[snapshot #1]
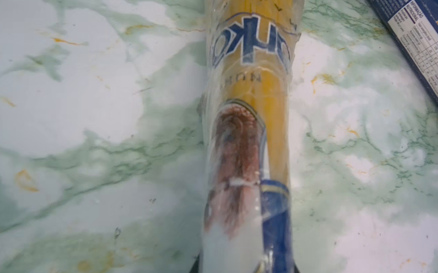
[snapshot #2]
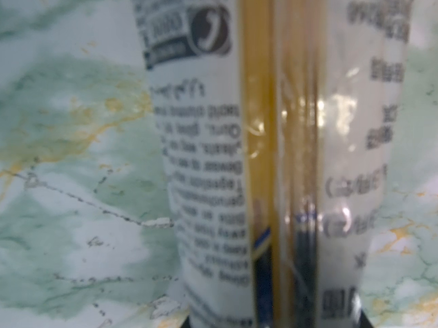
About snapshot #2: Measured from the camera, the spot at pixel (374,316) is 10 cm away.
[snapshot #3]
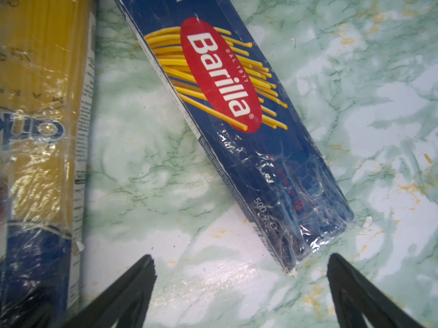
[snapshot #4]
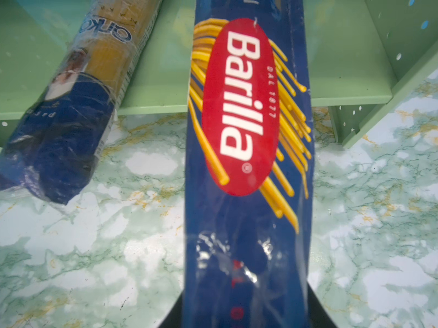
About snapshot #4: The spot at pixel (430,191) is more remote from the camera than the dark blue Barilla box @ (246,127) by 16 cm.
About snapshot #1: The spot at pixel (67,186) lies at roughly 12 cm from the camera.
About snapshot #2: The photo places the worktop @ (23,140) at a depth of 9 cm.
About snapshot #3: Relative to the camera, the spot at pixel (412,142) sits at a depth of 15 cm.
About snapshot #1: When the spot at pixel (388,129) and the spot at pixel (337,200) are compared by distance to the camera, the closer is the spot at pixel (337,200).
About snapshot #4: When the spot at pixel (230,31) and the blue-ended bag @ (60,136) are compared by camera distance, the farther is the blue-ended bag @ (60,136).
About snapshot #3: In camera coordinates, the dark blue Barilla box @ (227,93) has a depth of 12 cm.
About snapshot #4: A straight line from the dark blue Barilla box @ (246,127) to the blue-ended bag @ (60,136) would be 15 cm long.
